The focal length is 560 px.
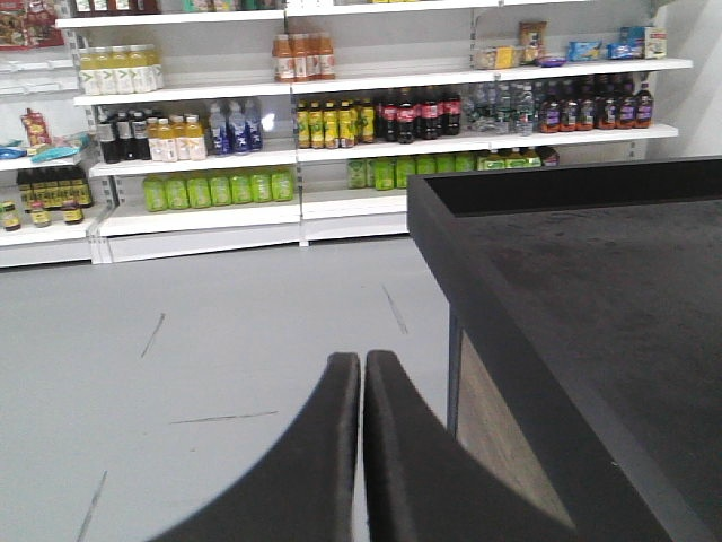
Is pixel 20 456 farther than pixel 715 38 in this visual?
No

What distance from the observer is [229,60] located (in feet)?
8.71

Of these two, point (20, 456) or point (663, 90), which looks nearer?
point (20, 456)

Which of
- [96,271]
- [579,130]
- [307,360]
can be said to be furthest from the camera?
[579,130]

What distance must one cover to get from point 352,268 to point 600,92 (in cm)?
148.1

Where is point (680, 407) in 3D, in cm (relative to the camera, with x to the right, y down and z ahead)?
(29.1, 13.8, 50.8)

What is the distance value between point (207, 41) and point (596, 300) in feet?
7.86

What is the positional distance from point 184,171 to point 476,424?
2.09 meters

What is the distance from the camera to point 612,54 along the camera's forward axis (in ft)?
8.87

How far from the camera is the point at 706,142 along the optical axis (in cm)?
269.3

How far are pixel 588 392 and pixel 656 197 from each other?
710 millimetres

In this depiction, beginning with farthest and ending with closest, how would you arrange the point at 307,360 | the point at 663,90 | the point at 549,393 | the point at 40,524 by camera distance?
the point at 663,90, the point at 307,360, the point at 40,524, the point at 549,393

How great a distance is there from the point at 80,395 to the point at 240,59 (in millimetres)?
1684

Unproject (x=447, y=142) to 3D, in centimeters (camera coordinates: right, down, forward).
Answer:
(42.4, -52.5, 265.1)

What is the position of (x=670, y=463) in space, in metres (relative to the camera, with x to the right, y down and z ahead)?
(0.249, 0.167, 0.448)

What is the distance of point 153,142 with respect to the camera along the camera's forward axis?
8.094 ft

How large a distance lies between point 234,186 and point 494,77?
4.282 ft

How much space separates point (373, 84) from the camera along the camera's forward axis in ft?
8.19

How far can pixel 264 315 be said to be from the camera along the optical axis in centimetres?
206.2

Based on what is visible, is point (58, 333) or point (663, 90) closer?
point (58, 333)

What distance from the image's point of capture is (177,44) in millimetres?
2597

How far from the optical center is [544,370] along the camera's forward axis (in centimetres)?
46.6

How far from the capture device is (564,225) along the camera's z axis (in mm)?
922
